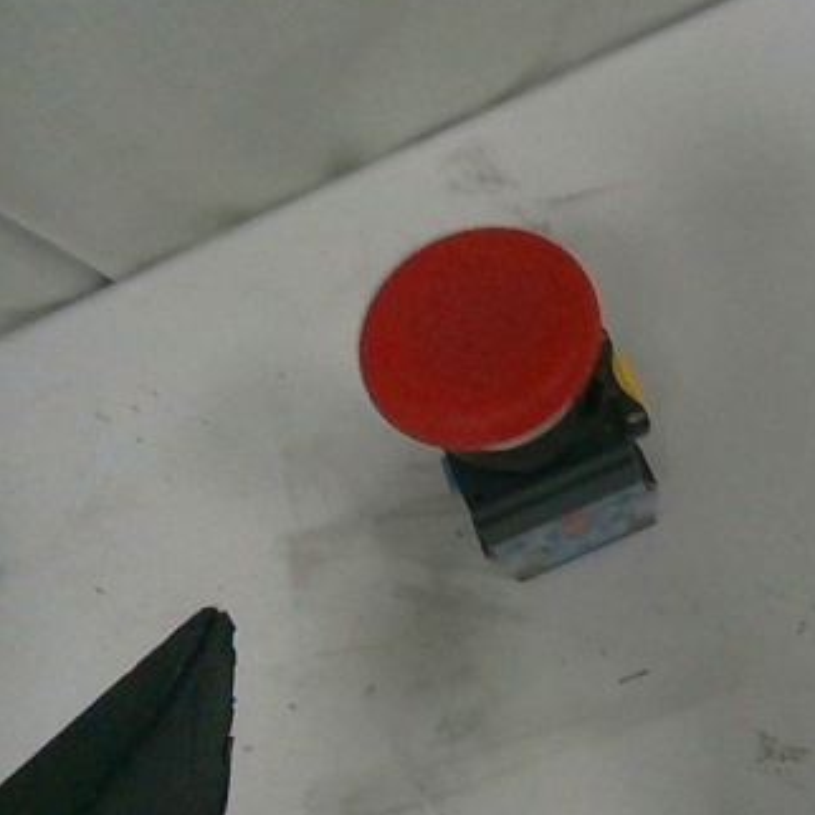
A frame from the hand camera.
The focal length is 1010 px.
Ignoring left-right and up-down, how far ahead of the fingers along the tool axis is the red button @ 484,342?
6.1 centimetres
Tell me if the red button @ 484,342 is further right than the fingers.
no
